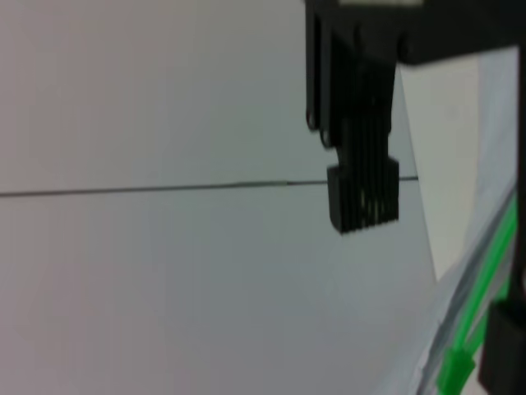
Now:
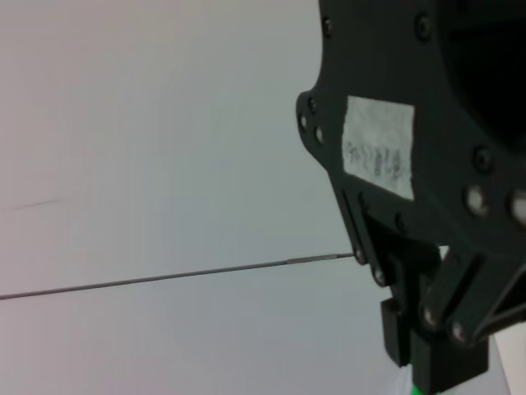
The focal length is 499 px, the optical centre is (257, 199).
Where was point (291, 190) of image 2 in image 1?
[246, 114]
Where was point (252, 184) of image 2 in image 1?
[206, 104]
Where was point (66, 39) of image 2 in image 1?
out of view
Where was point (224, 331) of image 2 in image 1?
[165, 252]
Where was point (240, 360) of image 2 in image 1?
[179, 282]
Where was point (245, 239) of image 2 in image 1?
[194, 161]
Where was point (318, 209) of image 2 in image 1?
[273, 136]
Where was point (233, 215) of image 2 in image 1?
[183, 134]
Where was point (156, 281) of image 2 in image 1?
[95, 196]
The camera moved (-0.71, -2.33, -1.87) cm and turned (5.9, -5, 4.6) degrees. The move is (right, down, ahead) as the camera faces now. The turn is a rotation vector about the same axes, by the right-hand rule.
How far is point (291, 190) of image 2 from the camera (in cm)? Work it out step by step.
In image 1: (246, 114)
Lens distortion: small
With the camera's turn undone = (246, 114) rotated by (-5.9, 5, -4.6) degrees = (285, 165)
Disparity in y = 165 - 190 = -25 px
Pixels from centre = 165 - 199 = -34 px
Depth = (focal length * move down - pixels from centre * move ahead) / disparity = (499 * (-2.33) - (-34) * (-1.87)) / (-25) = (-1162.67 - 63.58) / (-25) = -1226.25 / (-25) = 49.0 cm
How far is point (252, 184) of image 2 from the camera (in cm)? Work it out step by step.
In image 1: (206, 104)
Lens distortion: small
With the camera's turn undone = (206, 104) rotated by (-5.9, 5, -4.6) degrees = (245, 159)
Disparity in y = 159 - 184 = -25 px
Pixels from centre = 159 - 199 = -40 px
Depth = (focal length * move down - pixels from centre * move ahead) / disparity = (499 * (-2.33) - (-40) * (-1.87)) / (-25) = (-1162.67 - 74.8) / (-25) = -1237.47 / (-25) = 49.5 cm
